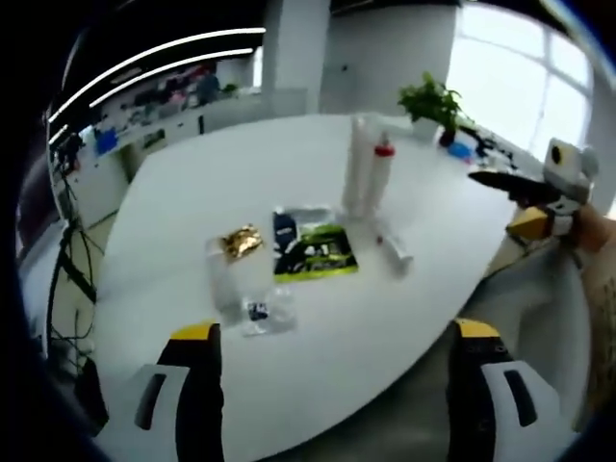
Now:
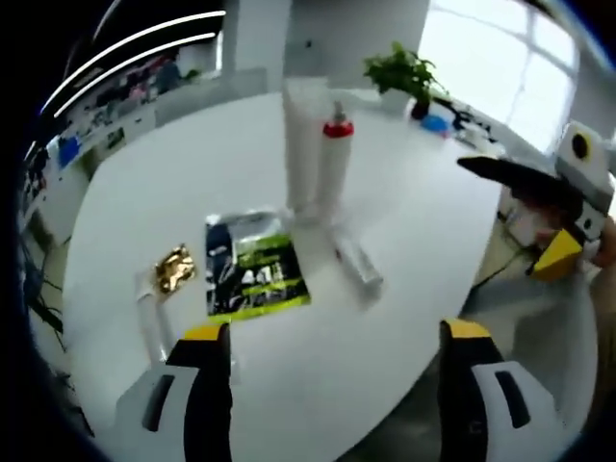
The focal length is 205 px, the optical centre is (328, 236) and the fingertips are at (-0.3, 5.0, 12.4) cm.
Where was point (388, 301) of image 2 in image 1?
[418, 276]
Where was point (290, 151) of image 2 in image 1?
[352, 162]
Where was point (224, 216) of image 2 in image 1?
[287, 208]
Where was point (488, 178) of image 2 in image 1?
[489, 187]
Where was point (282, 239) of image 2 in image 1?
[336, 227]
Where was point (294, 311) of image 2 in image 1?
[344, 277]
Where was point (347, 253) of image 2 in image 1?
[387, 238]
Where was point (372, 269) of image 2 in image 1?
[406, 251]
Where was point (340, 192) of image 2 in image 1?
[383, 195]
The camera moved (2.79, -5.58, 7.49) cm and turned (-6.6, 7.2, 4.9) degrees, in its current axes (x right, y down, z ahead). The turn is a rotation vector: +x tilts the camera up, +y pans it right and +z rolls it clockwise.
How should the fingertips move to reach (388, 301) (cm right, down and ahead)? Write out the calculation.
Match in image 1: (418, 276)
Lens distortion: small
Without the rotation = (418, 276) rotated by (6.6, -7.2, -4.9) degrees = (390, 244)
Disparity in y = 244 − 301 = -57 px
Pixels from centre = 244 − 236 = 8 px
Depth = (focal length × move down − pixels from centre × move ahead) / disparity = (205 × (-5.58) − 8 × 7.49) / (-57) = (-1143.9 − 59.92) / (-57) = -1203.82 / (-57) = 21.1 cm
Right of the camera ≈ 6.6 cm
Down from the camera ≈ 7.1 cm
Offset = (right, down, depth) − fingertips = (6.6, 7.1, 21.1) − (-0.3, 5.0, 12.4) = (6.9, 2.1, 8.7) cm
Between the fingers? no
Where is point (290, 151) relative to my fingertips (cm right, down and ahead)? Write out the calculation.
Match in image 1: (352, 162)
Lens distortion: too large to triangulate
Estimated depth ≈ 18.9 cm
Right of the camera ≈ -3.8 cm
Down from the camera ≈ -8.5 cm
Offset = (right, down, depth) − fingertips = (-3.8, -8.5, 18.9) − (-0.3, 5.0, 12.4) = (-3.5, -13.5, 6.5) cm
Between the fingers? no
